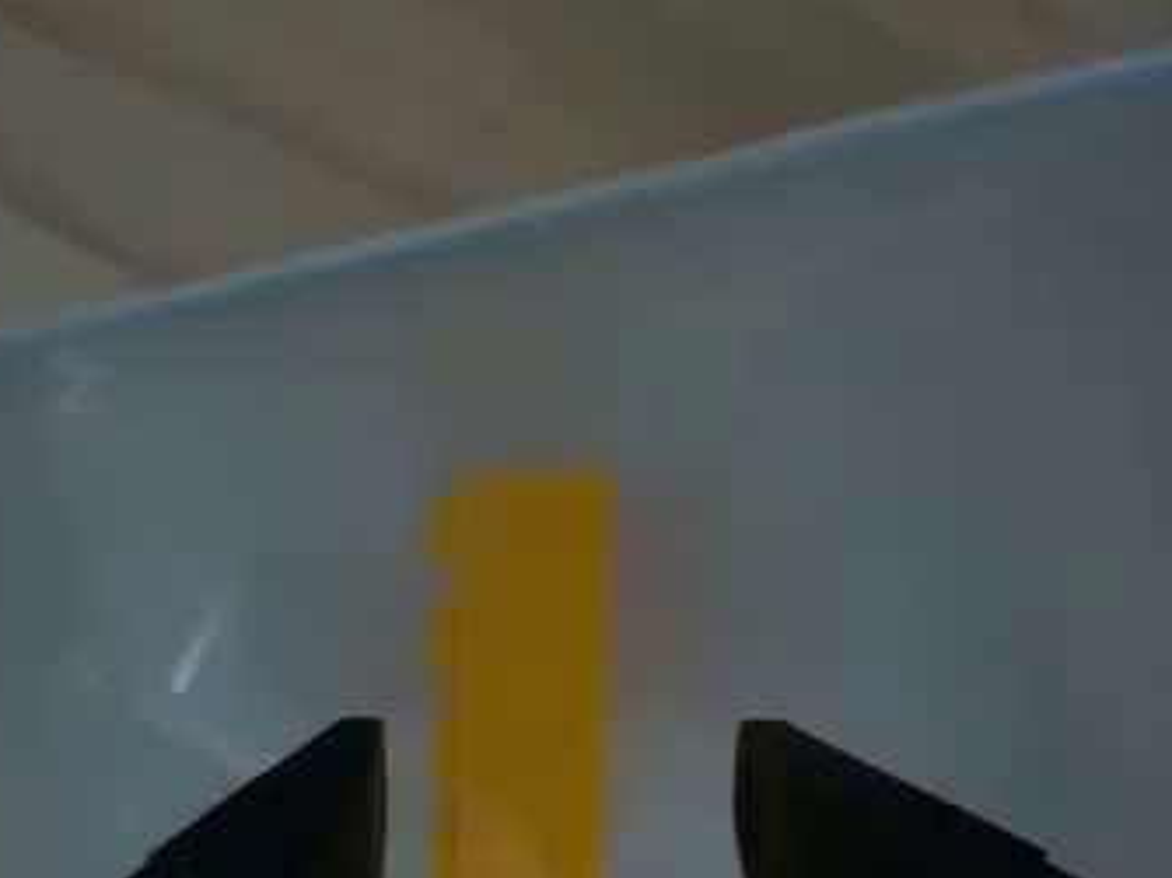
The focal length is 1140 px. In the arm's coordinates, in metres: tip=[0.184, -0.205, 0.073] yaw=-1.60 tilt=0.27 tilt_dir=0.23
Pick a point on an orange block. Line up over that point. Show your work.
Orange block: pixel (523, 708)
Where the gripper would land: (565, 683)
Error right in the picture ≈ -0.005 m
Error up in the picture ≈ -0.004 m
Picture right, in the arm's axes = (cos(yaw), sin(yaw)) = (cos(-1.60), sin(-1.60)) = (-0.029, -1.000)
Picture up, in the arm's axes = (-sin(yaw), cos(yaw)) = (1.000, -0.029)
Move = error right * picture right + error up * picture up = -0.005 * (-0.029, -1.000) + (-0.004) * (1.000, -0.029) = (-0.004, 0.005) m
New position = tip + move = (0.184, -0.205) + (-0.004, 0.005) = (0.180, -0.200) m
Length of the move = sqrt((-0.004)^2 + 0.005^2) = 0.006 m
Already lined up (within 0.02 m)? 0.006 < 0.02, so yes
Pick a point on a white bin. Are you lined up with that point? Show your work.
White bin: pixel (1009, 432)
Where the gripper would land: (565, 683)
Error right in the picture ≈ 0.069 m
Error up in the picture ≈ 0.033 m
Picture right, in the arm's axes = (cos(yaw), sin(yaw)) = (cos(-1.60), sin(-1.60)) = (-0.029, -1.000)
Picture up, in the arm's axes = (-sin(yaw), cos(yaw)) = (1.000, -0.029)
Move = error right * picture right + error up * picture up = 0.069 * (-0.029, -1.000) + 0.033 * (1.000, -0.029) = (0.031, -0.070) m
New position = tip + move = (0.184, -0.205) + (0.031, -0.070) = (0.215, -0.275) m
Length of the move = sqrt(0.031^2 + (-0.070)^2) = 0.077 m
Lined up (within 0.02 m)? 0.077 >= 0.02, so no
